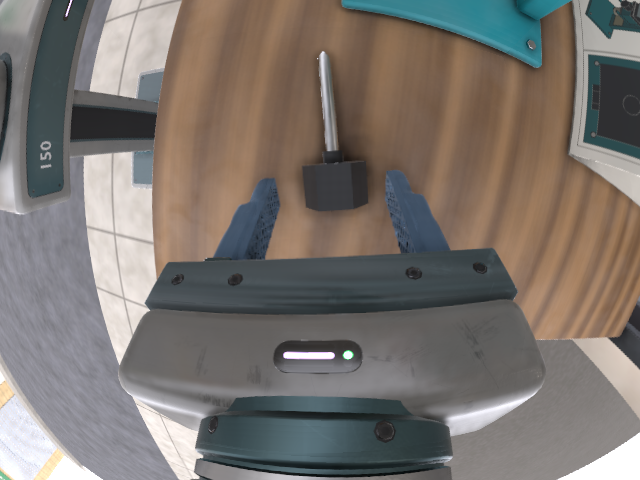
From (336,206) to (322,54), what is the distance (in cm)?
10.1

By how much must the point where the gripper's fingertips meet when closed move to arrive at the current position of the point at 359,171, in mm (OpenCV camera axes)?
(18, -11, 2)

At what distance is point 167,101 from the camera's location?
18.2cm

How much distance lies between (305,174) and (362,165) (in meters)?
0.037

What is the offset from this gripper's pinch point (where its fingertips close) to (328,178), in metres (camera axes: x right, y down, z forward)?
(-0.002, -0.005, -0.004)

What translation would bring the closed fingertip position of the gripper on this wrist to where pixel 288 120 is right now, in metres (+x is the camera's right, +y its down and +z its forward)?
(-0.030, -0.055, 0.021)

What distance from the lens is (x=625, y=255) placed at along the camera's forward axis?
0.178 m

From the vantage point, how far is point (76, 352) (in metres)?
1.603

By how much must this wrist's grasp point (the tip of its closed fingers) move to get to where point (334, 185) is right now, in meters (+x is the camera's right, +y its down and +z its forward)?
(0.002, -0.001, -0.003)

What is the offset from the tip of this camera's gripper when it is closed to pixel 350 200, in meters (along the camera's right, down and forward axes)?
(0.011, 0.008, -0.001)

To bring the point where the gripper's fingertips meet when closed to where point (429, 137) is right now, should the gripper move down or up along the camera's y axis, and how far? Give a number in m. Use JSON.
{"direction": "up", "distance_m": 0.043}

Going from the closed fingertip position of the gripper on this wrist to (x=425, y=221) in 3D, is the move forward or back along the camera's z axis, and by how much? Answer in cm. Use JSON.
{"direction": "back", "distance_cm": 5.2}

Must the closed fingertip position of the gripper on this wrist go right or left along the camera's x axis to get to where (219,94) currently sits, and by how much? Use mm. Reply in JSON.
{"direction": "left", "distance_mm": 84}

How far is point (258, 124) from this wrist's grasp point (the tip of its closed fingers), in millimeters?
79

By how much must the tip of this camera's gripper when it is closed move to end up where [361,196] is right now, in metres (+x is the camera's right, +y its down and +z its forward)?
(0.019, 0.004, 0.007)

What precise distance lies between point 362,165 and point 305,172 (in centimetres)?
3.7

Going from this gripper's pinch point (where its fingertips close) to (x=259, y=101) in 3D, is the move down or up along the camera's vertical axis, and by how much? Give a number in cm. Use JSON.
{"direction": "up", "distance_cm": 7.1}

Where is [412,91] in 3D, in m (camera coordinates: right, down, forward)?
(0.066, -0.107, 0.167)

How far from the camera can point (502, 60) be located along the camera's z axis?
148 mm

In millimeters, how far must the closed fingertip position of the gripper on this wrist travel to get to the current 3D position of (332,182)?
4
